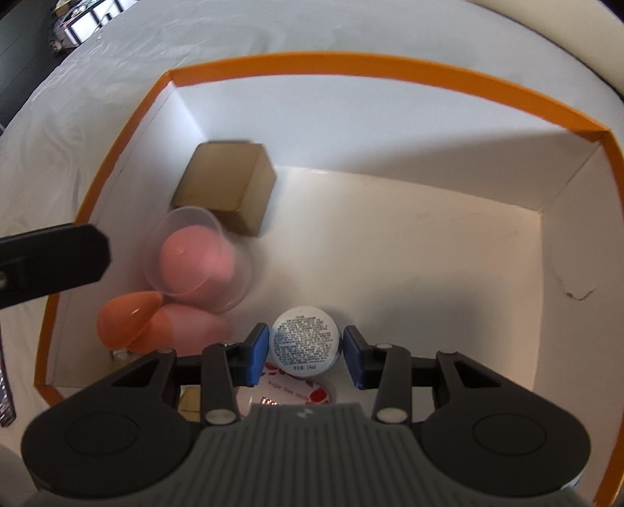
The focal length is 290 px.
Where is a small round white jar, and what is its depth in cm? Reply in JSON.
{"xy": [305, 340], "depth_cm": 15.1}
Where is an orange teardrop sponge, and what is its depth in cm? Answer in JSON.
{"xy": [127, 322], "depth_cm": 11.4}
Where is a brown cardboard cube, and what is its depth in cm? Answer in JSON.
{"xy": [224, 185], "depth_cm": 19.4}
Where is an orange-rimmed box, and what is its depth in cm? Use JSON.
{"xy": [390, 70], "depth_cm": 12.7}
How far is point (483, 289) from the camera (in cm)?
18.6
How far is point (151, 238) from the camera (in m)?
0.181
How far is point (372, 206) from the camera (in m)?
0.220
